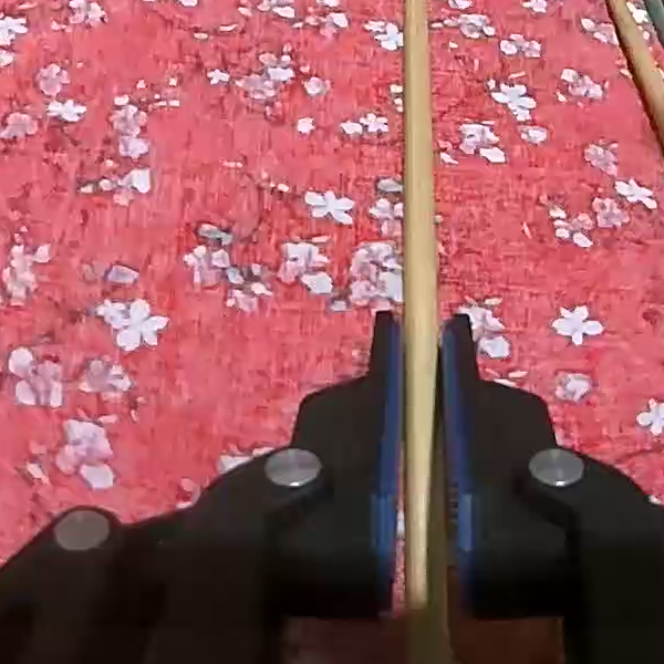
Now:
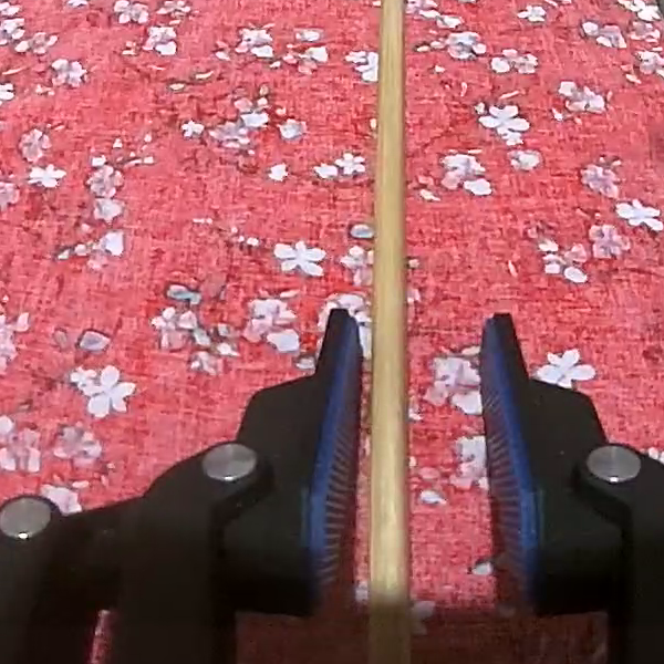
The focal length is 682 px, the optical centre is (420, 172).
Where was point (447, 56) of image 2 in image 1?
[460, 34]
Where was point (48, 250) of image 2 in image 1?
[69, 183]
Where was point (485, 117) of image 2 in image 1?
[496, 93]
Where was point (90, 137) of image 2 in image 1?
[111, 77]
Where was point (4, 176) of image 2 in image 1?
[20, 107]
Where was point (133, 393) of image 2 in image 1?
[165, 327]
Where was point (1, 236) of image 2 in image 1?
[18, 166]
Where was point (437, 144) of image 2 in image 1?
[454, 113]
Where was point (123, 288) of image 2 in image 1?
[152, 224]
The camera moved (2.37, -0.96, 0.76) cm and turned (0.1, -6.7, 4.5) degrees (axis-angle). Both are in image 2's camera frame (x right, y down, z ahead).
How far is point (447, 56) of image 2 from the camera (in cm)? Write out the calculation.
Match in image 1: (460, 34)
Lens distortion: small
Without the rotation = (460, 34) rotated by (-0.1, 6.7, -4.5) degrees = (530, 28)
Shift in x = 530 − 447 = 83 px
Pixels from centre = 530 − 420 = 110 px
Depth = (focal length × move right − pixels from centre × move ahead) / shift = (682 × 2.37 − 110 × 0.76) / 83 = (1616.34 − 83.6) / 83 = 1532.74 / 83 = 18.5 cm
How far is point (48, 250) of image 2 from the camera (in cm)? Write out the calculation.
Match in image 1: (69, 183)
Lens distortion: too large to triangulate
Depth by eye ≈ 13.7 cm
